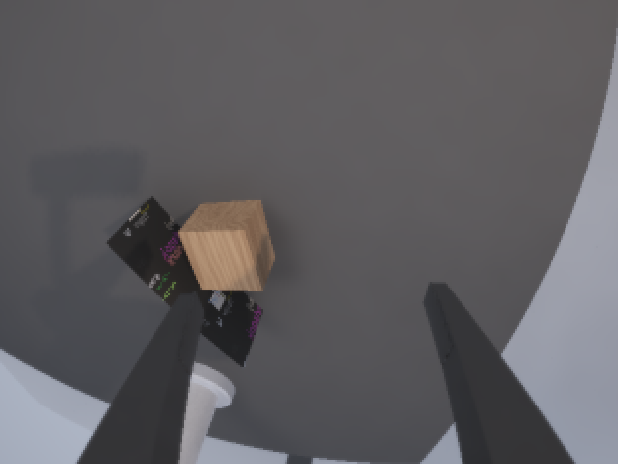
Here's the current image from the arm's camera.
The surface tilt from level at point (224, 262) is 0 degrees.
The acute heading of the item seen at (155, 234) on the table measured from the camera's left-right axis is 53 degrees.
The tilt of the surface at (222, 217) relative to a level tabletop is 90 degrees.
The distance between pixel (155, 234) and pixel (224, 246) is 6.6cm.
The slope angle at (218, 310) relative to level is 90 degrees.
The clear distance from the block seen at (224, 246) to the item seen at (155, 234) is 0.8cm.
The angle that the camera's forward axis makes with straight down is 36 degrees.
